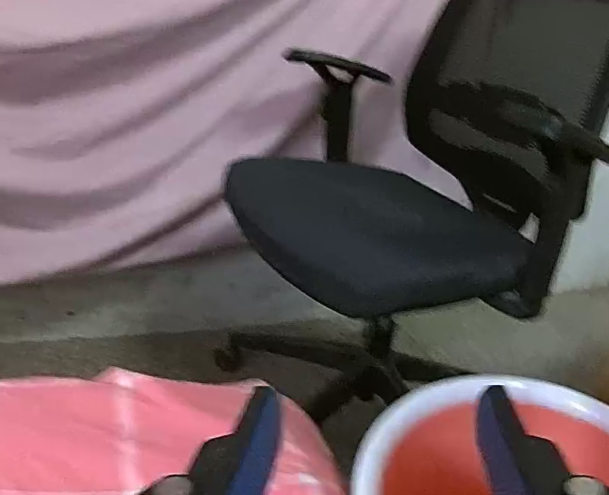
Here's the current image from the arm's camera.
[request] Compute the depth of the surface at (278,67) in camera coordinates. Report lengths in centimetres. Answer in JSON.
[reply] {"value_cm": 93.5}
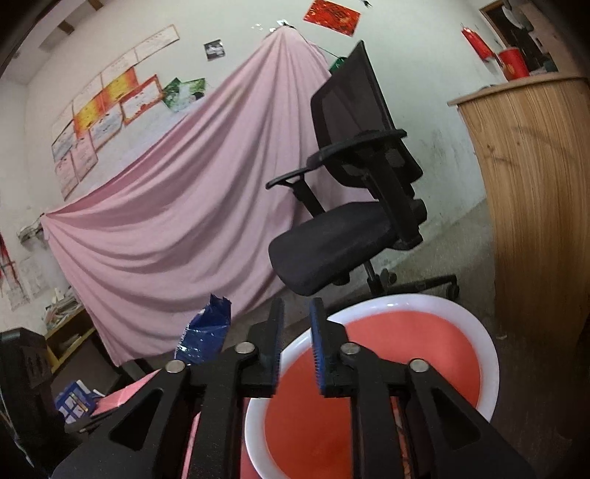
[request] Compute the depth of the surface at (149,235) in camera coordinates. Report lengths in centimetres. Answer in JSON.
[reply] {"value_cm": 94.5}
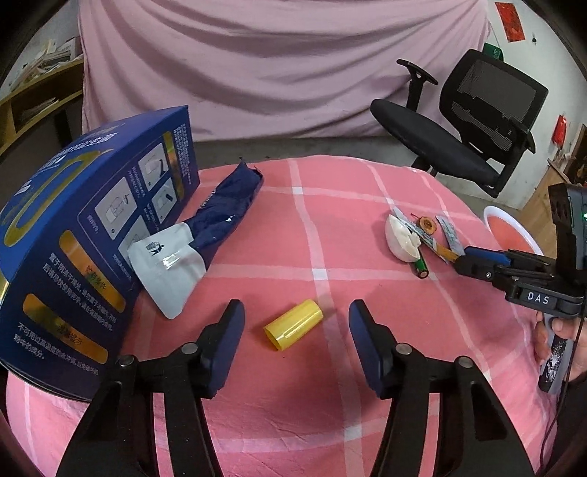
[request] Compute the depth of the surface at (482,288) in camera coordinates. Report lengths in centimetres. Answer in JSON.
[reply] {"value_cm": 16.2}
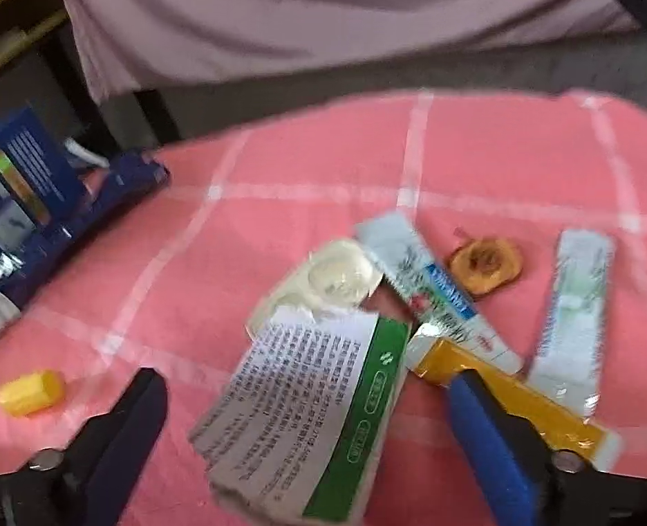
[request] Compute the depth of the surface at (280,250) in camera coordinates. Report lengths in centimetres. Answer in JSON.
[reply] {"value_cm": 18.2}
